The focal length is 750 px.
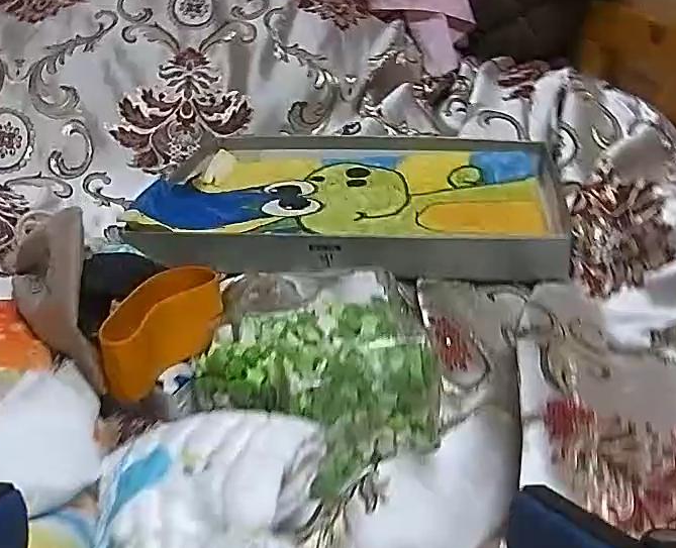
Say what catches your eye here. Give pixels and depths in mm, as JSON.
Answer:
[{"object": "white cloth", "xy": [217, 506], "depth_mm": 265}]

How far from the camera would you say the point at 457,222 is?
636 mm

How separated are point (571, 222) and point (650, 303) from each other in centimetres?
9.2

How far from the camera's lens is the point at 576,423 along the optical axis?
1.205 feet

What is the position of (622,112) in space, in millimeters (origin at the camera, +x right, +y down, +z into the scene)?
(281, -159, 690)

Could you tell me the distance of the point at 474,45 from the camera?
3.219 ft

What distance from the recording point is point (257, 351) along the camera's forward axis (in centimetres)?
41.8

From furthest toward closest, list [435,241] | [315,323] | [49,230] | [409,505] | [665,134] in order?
[665,134] > [435,241] > [315,323] > [49,230] > [409,505]

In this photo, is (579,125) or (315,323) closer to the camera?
(315,323)

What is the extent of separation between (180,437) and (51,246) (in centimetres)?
14.0

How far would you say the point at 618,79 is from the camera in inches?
32.80

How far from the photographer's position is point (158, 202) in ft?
2.097

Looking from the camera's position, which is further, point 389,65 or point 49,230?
point 389,65

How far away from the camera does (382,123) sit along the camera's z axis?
0.814 metres

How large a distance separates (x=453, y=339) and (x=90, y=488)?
25.0 cm

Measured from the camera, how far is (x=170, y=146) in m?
0.796

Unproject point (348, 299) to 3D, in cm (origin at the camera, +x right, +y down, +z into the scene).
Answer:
(0.6, 1.5, 46.0)

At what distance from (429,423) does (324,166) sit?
1.340 feet
